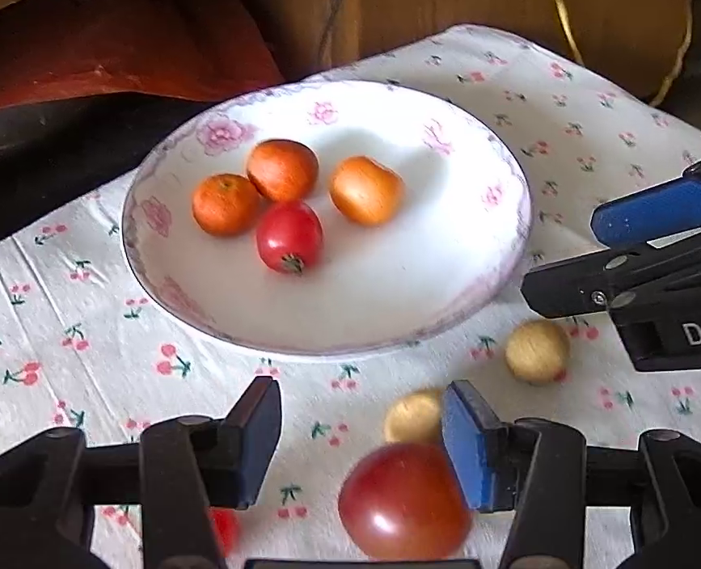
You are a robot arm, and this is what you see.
I want to know how far the white flowered plate located at (440,290) is from the camera. In centimeters, please. No need to be exact. Don't use digits.
Twenty-five centimetres
What's the depth to the larger red tomato located at (404,501), in centimeters? No need to be exact. Don't use digits.
Sixteen centimetres
Please report the distance between the lens and the point at (138,97). In centimeters, please. No need to be exact. Don't use digits.
Forty centimetres
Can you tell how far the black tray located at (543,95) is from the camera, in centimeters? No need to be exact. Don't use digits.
Not in the image
Determine whether the red cherry tomato located at (289,238) is located at a distance greater than 10 centimetres from the camera.
Yes
The point at (612,389) vs the point at (555,128): is the first one nearer the camera?
Yes
